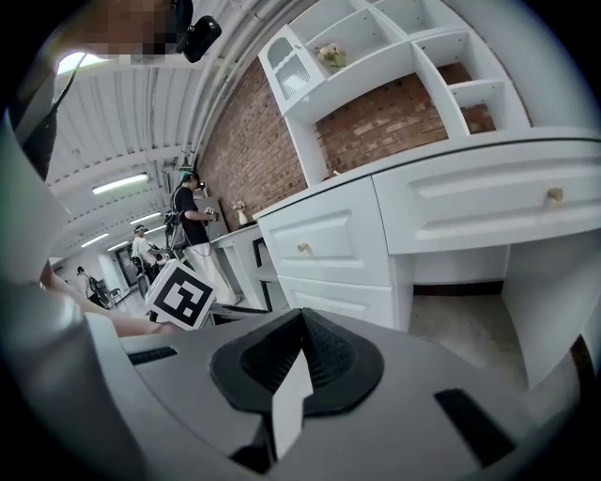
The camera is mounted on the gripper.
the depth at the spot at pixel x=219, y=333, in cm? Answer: The spot at pixel x=219, y=333 sits about 7 cm away.
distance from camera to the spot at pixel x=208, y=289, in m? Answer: The depth is 0.15 m.
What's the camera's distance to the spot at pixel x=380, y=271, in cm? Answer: Roughly 26 cm from the viewpoint.
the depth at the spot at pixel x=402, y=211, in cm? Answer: It's roughly 20 cm from the lens.
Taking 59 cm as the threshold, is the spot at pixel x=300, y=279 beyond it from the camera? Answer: No.
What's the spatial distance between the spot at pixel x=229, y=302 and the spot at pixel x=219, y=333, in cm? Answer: About 164 cm, straight-line.
